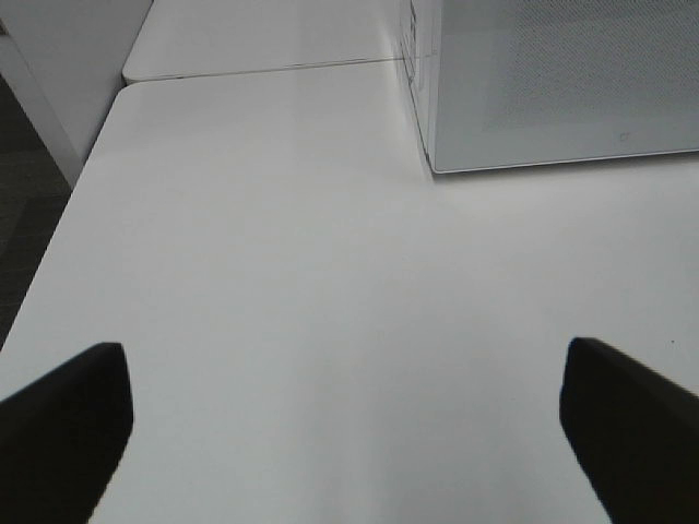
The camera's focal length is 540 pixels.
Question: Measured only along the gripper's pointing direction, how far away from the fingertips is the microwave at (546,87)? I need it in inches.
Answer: 14 inches

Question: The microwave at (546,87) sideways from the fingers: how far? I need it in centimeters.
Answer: right by 17 centimeters

